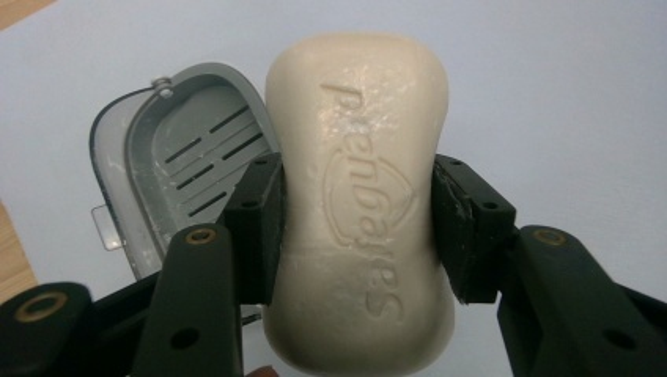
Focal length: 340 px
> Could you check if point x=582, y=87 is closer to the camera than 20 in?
Yes.
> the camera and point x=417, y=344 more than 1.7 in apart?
Yes.
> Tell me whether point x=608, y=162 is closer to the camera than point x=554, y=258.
No.
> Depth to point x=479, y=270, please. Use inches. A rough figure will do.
3
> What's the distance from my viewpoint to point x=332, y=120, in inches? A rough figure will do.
3
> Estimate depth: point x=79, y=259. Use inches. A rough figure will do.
8
